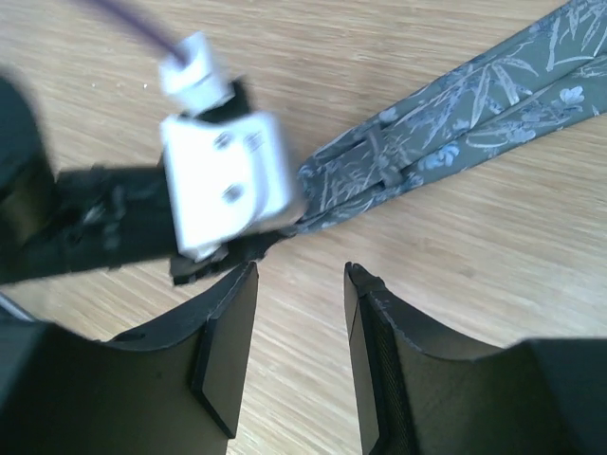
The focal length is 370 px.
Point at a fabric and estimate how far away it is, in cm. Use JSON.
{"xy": [536, 84], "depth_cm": 22.7}
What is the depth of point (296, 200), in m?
0.135
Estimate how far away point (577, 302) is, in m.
0.230
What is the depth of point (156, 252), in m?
0.197
